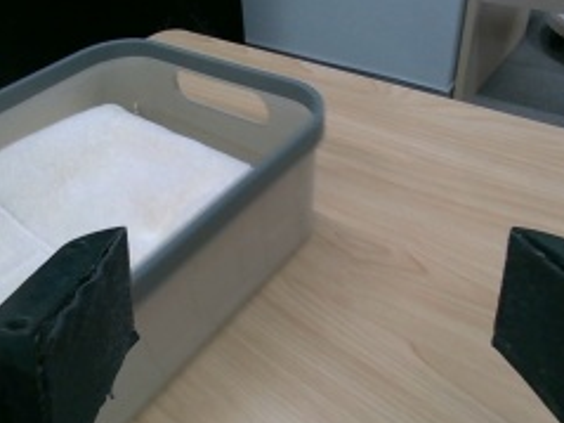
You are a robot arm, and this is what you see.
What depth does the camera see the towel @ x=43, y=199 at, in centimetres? Roughly 27.9 centimetres
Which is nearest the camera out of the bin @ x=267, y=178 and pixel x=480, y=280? The bin @ x=267, y=178
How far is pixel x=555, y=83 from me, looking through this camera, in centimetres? Roughly 156.0 centimetres
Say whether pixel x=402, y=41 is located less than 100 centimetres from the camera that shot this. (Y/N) N
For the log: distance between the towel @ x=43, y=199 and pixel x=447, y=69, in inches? Roughly 52.6 inches
